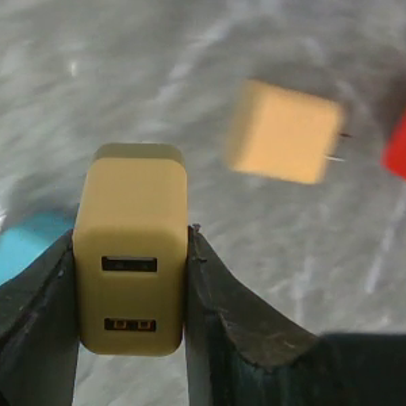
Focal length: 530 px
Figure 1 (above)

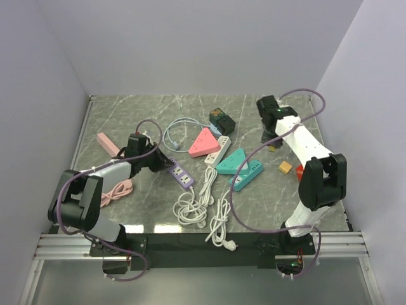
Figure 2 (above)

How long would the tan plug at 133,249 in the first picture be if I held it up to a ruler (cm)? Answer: About 5.6cm.
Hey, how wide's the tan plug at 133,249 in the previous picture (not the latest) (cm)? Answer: About 2.6cm.
